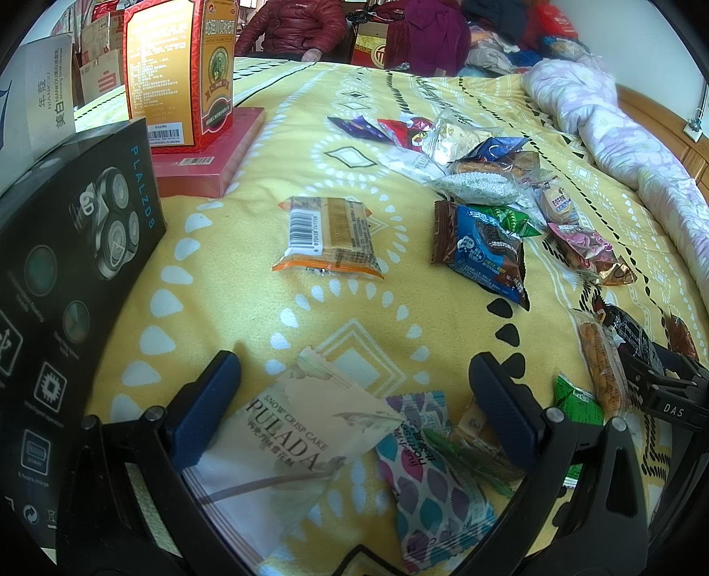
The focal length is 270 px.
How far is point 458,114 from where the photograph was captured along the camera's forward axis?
47.9 cm

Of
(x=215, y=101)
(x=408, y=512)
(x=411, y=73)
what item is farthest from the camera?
(x=411, y=73)

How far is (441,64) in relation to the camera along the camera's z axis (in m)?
1.03

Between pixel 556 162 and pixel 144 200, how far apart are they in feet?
2.21

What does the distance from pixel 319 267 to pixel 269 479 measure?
93 mm

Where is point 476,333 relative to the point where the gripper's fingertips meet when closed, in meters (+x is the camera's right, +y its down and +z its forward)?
(0.067, -0.008, 0.002)

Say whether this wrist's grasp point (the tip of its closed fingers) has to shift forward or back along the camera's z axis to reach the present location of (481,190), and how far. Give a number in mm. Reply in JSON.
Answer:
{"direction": "forward", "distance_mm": 62}

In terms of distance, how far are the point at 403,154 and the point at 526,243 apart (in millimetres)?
144

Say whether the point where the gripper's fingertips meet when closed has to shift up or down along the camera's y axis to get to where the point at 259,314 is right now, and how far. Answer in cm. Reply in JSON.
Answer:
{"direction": "up", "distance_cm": 2.1}

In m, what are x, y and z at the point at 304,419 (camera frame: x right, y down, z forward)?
(-0.016, 0.049, 0.087)

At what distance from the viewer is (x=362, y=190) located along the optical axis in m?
0.19

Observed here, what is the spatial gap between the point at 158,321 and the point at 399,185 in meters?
0.19

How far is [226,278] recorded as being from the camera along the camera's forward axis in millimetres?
121

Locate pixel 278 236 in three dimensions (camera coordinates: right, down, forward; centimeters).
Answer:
(-3.9, -2.5, 14.3)

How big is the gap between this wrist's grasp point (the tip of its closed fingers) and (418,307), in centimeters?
4.1

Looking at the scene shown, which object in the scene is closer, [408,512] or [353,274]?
[408,512]

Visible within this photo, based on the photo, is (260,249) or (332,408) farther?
(260,249)

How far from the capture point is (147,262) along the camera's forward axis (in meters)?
0.12

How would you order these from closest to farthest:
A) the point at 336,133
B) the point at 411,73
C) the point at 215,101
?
1. the point at 215,101
2. the point at 336,133
3. the point at 411,73

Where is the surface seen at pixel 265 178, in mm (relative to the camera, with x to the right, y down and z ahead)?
(-63, -77, 183)

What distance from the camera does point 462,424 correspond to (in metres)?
0.09

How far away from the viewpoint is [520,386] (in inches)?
2.97

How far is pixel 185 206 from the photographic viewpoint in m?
0.15

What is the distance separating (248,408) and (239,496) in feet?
0.11

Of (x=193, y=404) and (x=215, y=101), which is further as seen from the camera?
(x=215, y=101)

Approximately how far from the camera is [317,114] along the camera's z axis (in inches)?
11.53

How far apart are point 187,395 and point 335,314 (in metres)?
0.07
